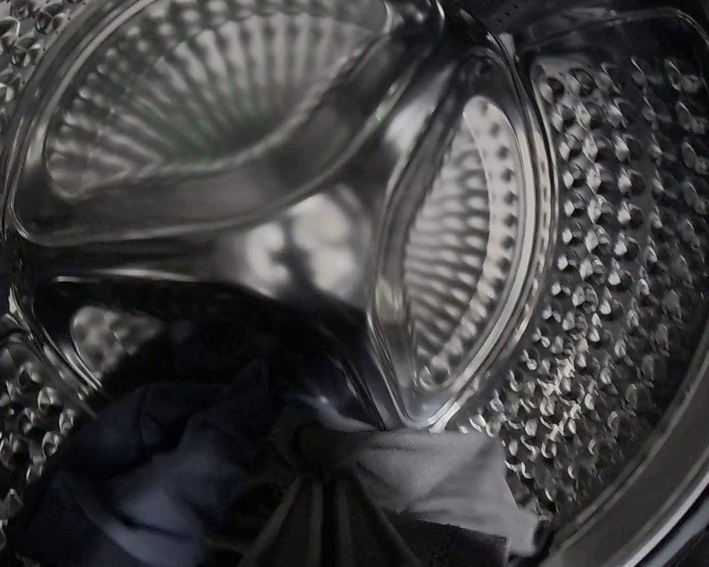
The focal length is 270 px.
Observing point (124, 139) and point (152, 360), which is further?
point (152, 360)

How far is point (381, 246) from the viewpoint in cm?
18.6

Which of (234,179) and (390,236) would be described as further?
(390,236)

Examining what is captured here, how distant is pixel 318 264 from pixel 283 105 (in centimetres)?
10.7

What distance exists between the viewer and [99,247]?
5.81 inches

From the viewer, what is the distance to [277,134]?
0.157 metres

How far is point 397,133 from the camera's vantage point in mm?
173

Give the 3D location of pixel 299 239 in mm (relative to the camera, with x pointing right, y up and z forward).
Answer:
(-34, 28, 169)

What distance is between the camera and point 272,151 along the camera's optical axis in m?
0.157

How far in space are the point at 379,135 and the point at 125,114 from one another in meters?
0.177

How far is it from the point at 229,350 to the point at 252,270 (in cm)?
7.9

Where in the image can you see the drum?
[638, 187]

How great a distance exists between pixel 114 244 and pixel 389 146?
0.658 ft

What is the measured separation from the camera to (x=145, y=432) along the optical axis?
0.132m

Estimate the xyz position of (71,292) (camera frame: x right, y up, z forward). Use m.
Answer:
(-0.226, 0.002, 0.151)

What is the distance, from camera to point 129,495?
87 mm

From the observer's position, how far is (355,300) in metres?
0.182

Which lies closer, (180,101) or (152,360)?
(180,101)
